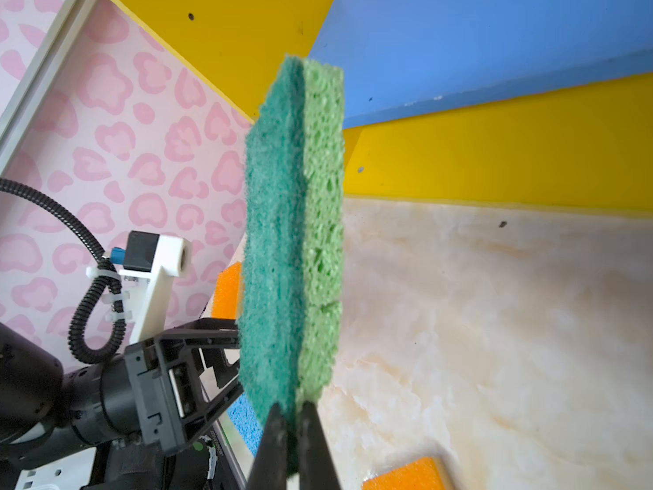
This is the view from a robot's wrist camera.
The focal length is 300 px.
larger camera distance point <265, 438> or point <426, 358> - Point <426, 358>.
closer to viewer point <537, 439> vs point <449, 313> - Point <537, 439>.
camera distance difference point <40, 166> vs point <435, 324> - 6 inches.
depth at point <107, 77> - 19 inches.
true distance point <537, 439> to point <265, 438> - 9 inches.
